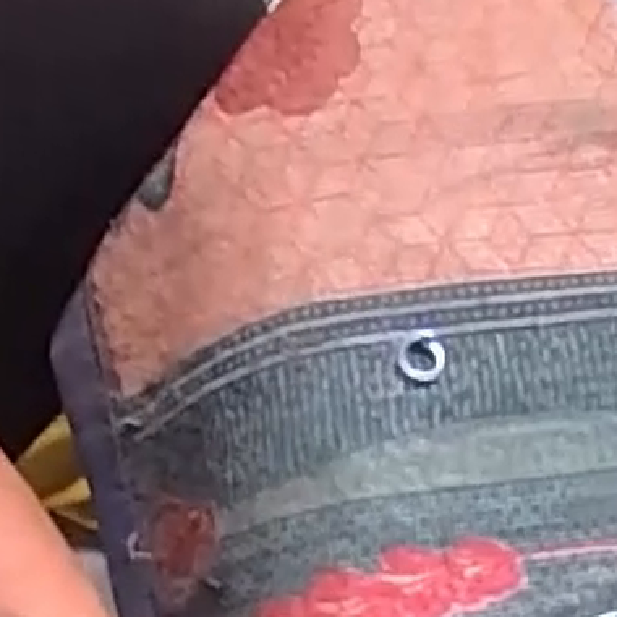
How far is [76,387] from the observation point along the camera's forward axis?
0.378 metres

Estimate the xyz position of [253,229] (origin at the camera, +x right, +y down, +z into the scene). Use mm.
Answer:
(-15, -22, 340)

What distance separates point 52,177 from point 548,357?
20.1cm

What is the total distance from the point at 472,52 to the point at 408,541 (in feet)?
0.469

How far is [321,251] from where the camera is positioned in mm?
330

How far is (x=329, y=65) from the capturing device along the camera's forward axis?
35.3 cm

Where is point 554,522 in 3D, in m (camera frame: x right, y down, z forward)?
(0.065, 0.056, 0.309)

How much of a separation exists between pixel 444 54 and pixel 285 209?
0.066 metres

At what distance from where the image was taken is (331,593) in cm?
30.1

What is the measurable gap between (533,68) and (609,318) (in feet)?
0.252

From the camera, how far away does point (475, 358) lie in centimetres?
32.2

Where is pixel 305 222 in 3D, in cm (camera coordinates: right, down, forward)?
(-0.1, -2.4, 33.5)

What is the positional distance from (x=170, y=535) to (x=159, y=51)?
15.3cm

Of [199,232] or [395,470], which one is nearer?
[395,470]

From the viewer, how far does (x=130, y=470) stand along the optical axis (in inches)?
14.39

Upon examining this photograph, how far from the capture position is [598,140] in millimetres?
341

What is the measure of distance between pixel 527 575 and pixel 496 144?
12.0 cm

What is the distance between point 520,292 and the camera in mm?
324

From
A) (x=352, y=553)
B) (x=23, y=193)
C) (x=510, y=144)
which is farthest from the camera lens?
(x=23, y=193)

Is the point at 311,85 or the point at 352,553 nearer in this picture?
the point at 352,553

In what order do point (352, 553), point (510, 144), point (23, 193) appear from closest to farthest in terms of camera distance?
point (352, 553), point (510, 144), point (23, 193)

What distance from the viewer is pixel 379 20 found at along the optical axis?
1.176 feet
